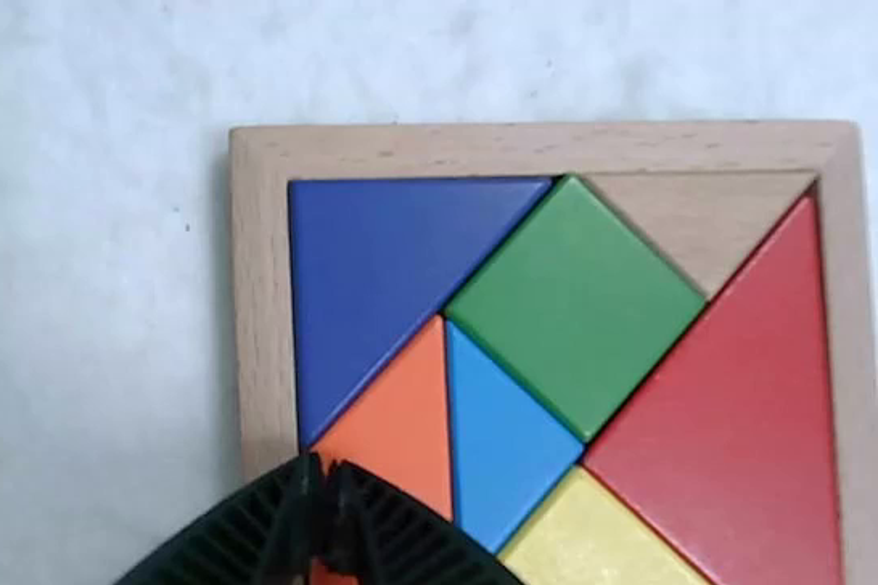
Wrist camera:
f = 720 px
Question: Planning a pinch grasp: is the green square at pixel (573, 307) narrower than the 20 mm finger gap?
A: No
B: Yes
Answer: A

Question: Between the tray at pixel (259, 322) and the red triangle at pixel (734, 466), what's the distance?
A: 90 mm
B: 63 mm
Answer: A

